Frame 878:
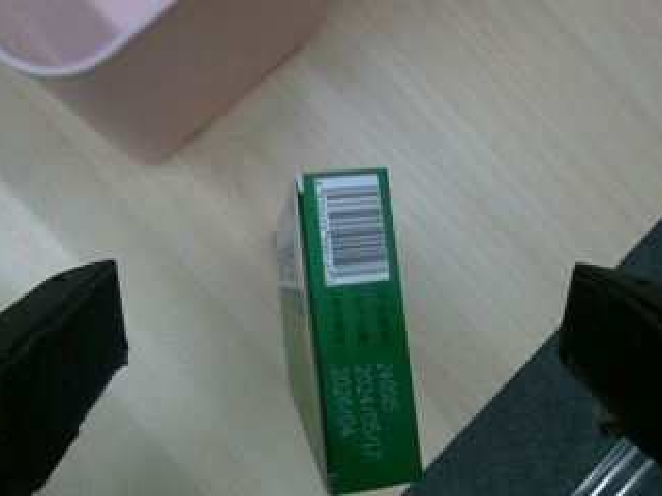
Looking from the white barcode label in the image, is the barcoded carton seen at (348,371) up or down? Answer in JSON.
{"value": "down"}
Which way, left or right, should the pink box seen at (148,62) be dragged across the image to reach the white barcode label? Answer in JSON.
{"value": "right"}
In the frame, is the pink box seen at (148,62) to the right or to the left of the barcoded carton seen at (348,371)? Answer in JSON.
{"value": "left"}
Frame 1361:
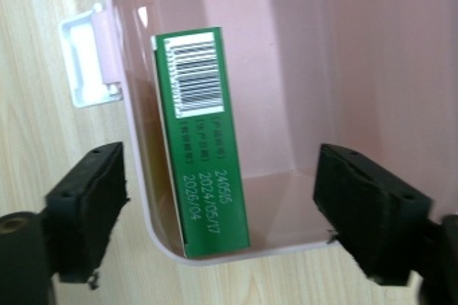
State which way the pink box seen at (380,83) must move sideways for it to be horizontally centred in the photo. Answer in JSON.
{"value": "left"}
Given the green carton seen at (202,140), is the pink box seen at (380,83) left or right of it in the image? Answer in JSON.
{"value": "right"}
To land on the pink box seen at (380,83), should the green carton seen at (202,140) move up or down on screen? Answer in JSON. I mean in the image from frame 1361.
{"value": "up"}
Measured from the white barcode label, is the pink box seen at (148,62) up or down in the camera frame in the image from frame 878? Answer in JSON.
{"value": "up"}
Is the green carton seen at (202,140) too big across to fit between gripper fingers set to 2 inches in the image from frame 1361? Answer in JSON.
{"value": false}
